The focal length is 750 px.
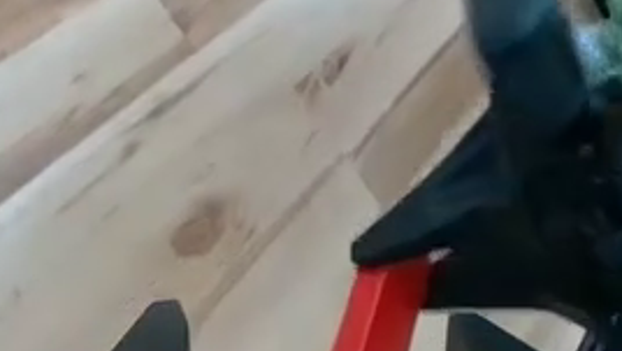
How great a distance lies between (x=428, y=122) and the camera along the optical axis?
0.454m

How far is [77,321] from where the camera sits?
303 millimetres

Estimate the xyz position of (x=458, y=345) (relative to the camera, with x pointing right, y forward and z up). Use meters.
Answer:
(0.020, 0.099, -0.023)

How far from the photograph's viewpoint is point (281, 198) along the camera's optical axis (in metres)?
0.377

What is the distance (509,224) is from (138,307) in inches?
6.50

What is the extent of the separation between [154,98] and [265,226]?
0.081 m

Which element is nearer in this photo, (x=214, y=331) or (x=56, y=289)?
(x=56, y=289)

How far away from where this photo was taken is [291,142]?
0.387 m

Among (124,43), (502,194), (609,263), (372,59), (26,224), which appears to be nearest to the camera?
(609,263)

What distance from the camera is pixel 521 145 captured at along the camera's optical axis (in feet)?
0.744

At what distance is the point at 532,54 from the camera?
0.690ft

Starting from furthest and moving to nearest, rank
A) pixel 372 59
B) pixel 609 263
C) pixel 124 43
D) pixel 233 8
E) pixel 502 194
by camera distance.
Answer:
1. pixel 372 59
2. pixel 233 8
3. pixel 124 43
4. pixel 502 194
5. pixel 609 263

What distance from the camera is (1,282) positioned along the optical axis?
0.288 metres

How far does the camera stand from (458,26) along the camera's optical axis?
19.16 inches

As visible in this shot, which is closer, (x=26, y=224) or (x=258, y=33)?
(x=26, y=224)

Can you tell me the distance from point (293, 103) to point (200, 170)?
0.224 ft

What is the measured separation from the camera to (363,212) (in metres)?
0.409

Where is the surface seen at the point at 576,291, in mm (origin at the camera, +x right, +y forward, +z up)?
(83, 232, -36)

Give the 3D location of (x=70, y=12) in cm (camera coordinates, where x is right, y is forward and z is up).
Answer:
(-10.3, 32.6, 6.9)

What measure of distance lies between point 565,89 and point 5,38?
0.217 m

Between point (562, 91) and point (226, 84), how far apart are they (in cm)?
19.0

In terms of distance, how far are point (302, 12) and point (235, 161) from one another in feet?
0.317

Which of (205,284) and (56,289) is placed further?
(205,284)
